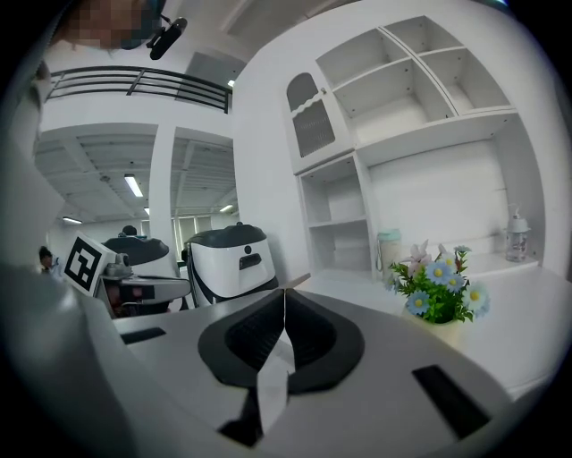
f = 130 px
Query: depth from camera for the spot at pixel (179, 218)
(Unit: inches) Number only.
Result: 166.8
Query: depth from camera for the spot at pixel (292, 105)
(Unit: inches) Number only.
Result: 23.0
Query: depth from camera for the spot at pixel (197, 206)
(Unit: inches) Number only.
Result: 175.4
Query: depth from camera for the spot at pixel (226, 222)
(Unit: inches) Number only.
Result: 193.4
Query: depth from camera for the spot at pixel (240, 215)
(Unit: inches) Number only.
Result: 62.7
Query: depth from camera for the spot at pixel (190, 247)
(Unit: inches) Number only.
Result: 31.0
